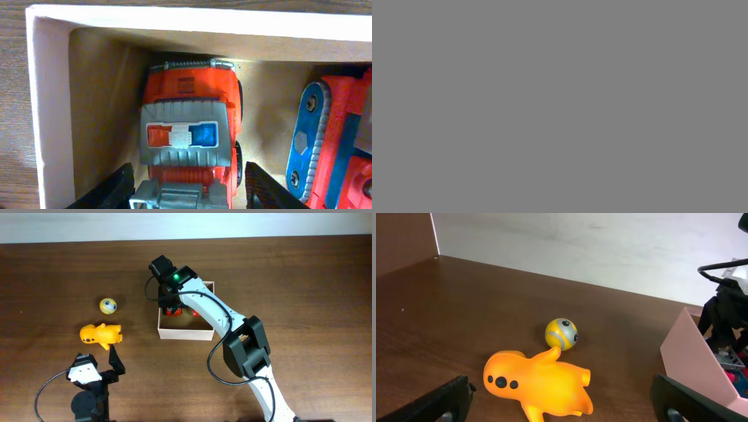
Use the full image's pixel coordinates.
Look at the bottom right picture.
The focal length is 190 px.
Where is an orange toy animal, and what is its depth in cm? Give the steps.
Position in the image: (539, 383)
Endpoints: (486, 389), (589, 380)
Apparent size = sqrt((589 - 486)**2 + (389 - 380)**2) = 103 px
Real size ~ 12.4 cm
Distance from the camera = focal length * real size / apparent size = 190 * 12.4 / 103 = 22.9 cm
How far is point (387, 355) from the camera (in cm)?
28.6
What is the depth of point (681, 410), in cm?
7.2
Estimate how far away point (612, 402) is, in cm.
26.9
